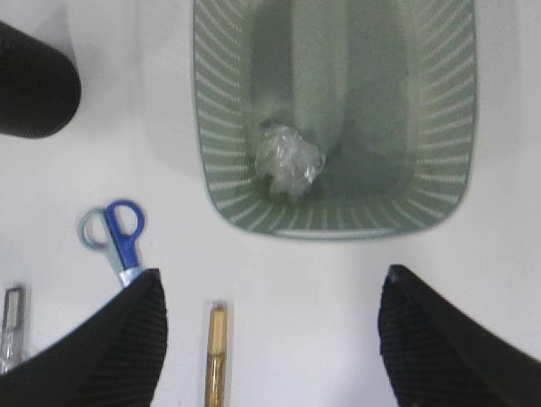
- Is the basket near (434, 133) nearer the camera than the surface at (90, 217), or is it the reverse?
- The basket near (434, 133).
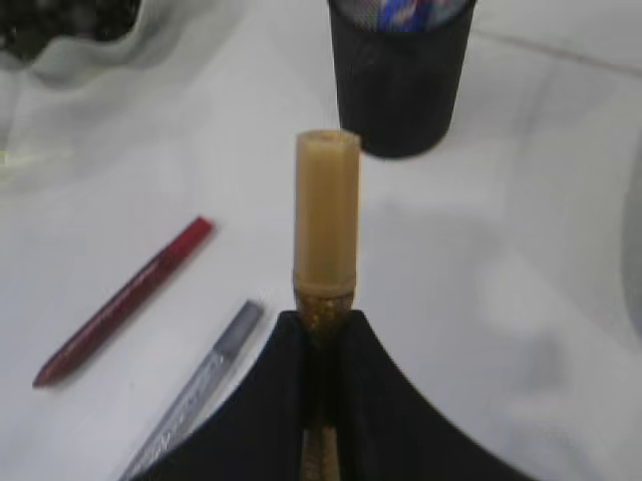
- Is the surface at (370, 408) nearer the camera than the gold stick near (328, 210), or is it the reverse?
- The surface at (370, 408).
